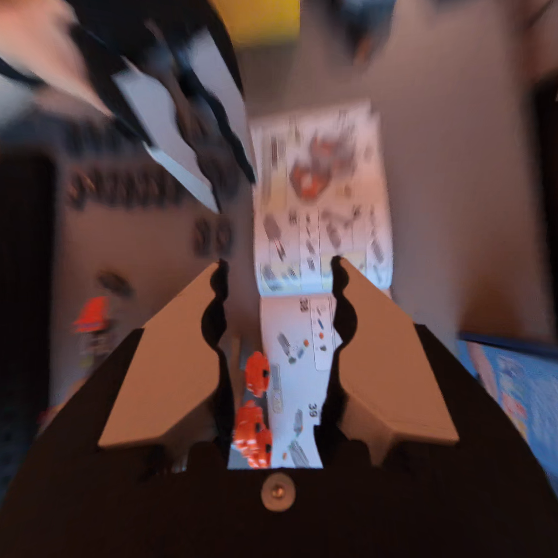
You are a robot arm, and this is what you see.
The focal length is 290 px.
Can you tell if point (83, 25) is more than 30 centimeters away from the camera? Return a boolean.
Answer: False
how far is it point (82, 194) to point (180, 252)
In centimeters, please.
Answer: 13.6 centimeters
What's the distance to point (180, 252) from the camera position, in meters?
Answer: 0.311 meters
